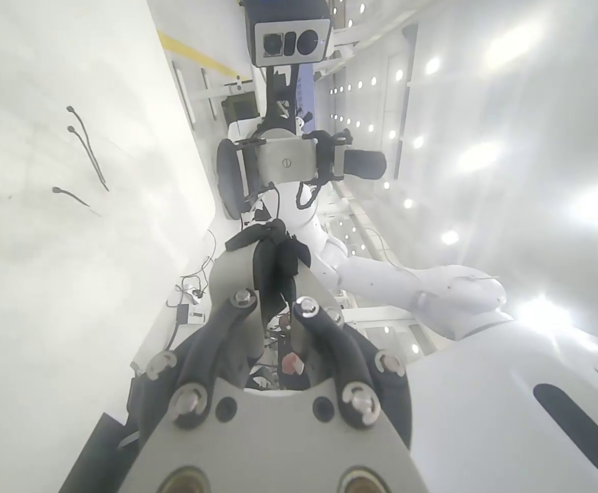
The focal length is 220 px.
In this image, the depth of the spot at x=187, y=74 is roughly 1.89 metres.
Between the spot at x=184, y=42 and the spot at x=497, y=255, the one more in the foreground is the spot at x=184, y=42.
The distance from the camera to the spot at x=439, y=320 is 0.46 metres.
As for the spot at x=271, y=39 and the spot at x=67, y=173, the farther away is the spot at x=67, y=173.
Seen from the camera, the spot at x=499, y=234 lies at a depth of 3.84 metres.
